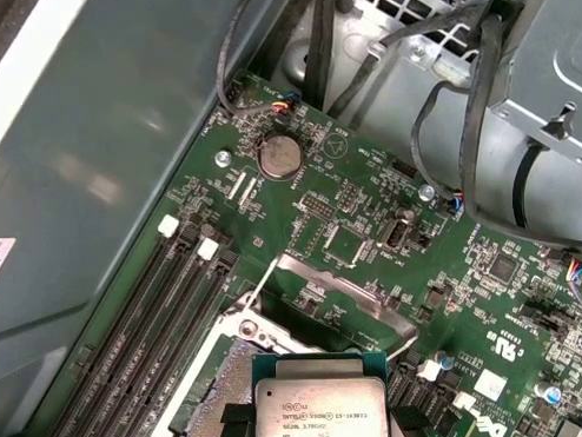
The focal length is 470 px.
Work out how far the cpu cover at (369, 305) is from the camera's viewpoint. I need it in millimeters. 227 millimetres
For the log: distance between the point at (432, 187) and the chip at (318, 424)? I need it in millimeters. 133 millimetres
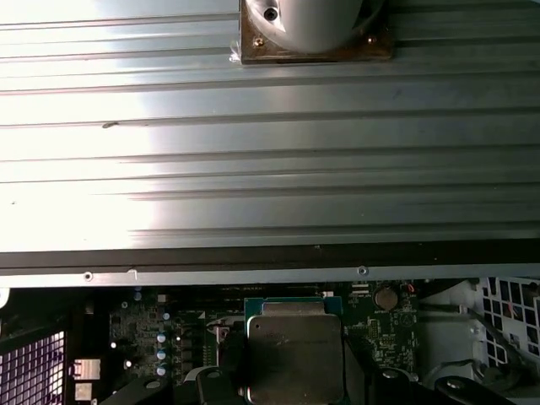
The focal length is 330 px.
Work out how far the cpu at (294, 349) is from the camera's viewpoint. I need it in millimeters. 141 millimetres
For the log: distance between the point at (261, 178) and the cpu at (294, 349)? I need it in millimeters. 223 millimetres
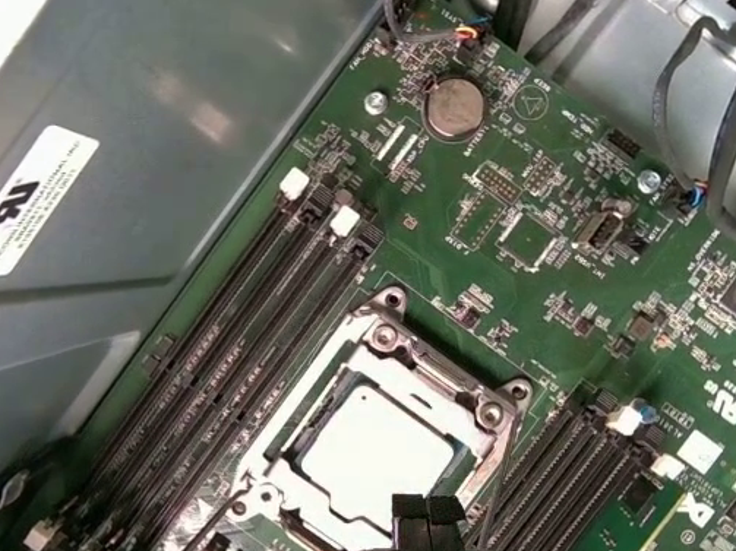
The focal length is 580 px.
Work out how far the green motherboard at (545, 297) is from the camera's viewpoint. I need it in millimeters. 205 millimetres
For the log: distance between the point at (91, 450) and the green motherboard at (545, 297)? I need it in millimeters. 173 millimetres
